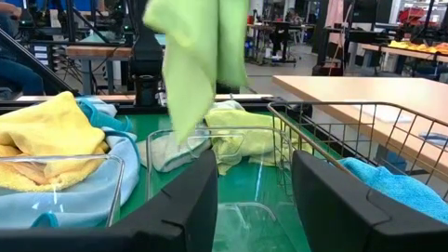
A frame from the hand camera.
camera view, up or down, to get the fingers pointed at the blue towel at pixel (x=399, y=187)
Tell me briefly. Needs to go down.
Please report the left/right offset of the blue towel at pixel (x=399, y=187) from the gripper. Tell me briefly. Probably 0.170 m to the right.
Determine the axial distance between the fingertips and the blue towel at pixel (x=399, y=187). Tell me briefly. Looks like 0.169 m.
